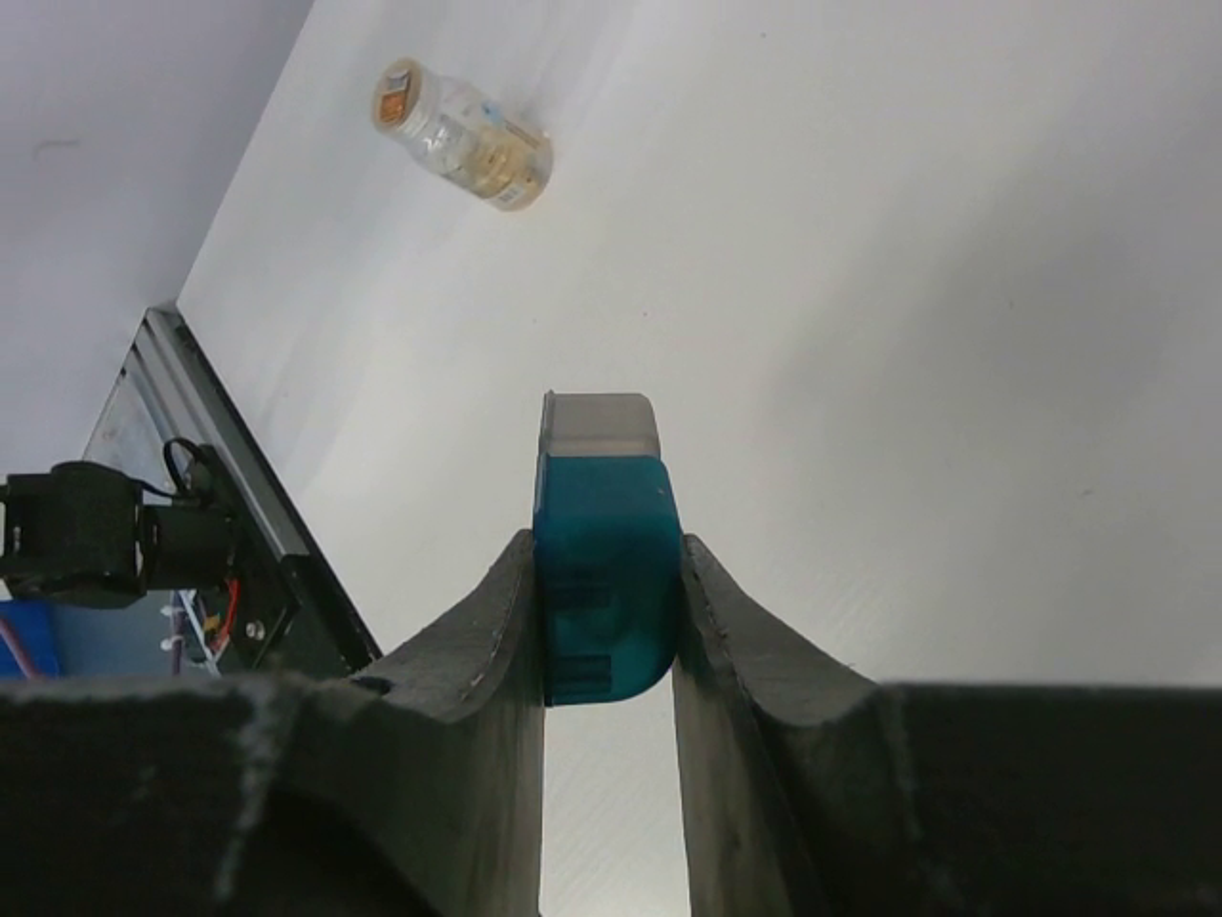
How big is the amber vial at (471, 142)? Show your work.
Real size ≈ 10.1 cm
Edges: (378, 80), (540, 188)
Size in the image = √((540 - 378)² + (188 - 80)²) = 195 px
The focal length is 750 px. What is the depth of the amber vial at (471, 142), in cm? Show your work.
Depth = focal length · real size / size in the image = 750 · 10.1 / 195 = 38.8 cm
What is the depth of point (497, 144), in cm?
40.4
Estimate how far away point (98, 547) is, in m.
0.470
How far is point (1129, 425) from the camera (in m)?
0.254
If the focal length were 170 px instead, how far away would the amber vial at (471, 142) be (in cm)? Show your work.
Depth = focal length · real size / size in the image = 170 · 10.1 / 195 = 8.8 cm
